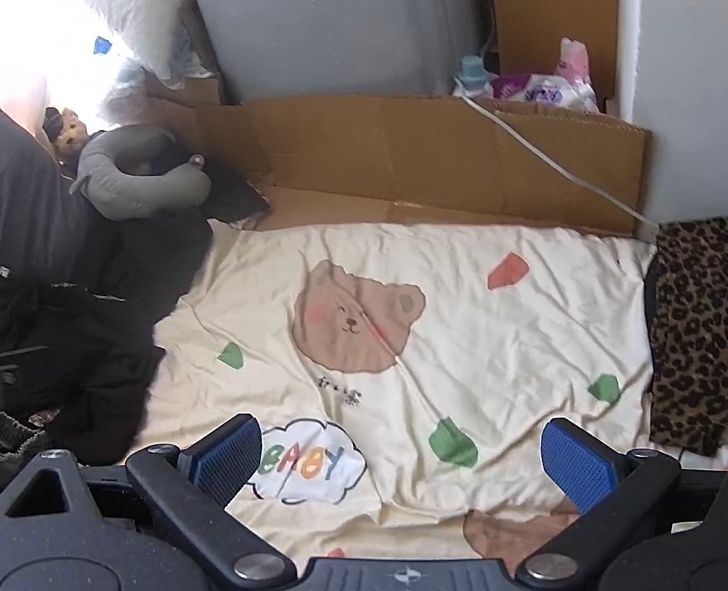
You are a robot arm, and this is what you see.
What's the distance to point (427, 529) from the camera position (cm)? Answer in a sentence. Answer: Point (427, 529) sits 50.1cm from the camera.
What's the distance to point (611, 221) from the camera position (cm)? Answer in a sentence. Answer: Point (611, 221) sits 70.9cm from the camera.
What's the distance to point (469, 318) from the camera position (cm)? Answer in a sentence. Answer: Point (469, 318) sits 69.2cm from the camera.
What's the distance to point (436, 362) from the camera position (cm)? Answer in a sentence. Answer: Point (436, 362) sits 65.9cm from the camera.
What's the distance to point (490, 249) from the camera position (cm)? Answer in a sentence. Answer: Point (490, 249) sits 76.5cm from the camera.
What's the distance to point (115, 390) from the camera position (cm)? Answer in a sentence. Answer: Point (115, 390) sits 69.0cm from the camera.
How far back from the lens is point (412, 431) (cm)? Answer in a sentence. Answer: Measured from the camera, point (412, 431) is 60.1cm away.
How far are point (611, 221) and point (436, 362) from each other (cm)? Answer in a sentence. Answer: The estimated distance from point (436, 362) to point (611, 221) is 36.2cm.
